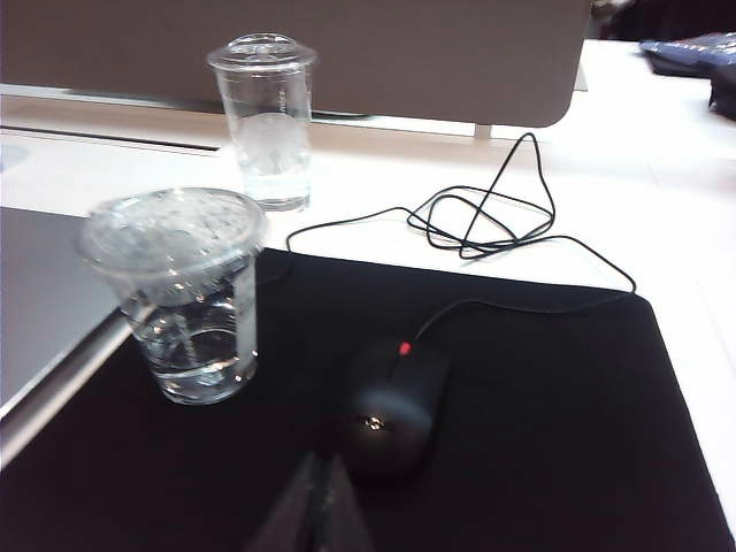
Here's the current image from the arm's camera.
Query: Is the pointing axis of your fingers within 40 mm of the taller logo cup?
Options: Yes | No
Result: No
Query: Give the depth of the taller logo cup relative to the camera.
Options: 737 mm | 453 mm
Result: 453 mm
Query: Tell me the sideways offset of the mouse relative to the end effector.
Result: Right by 15 mm
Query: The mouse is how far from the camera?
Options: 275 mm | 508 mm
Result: 275 mm
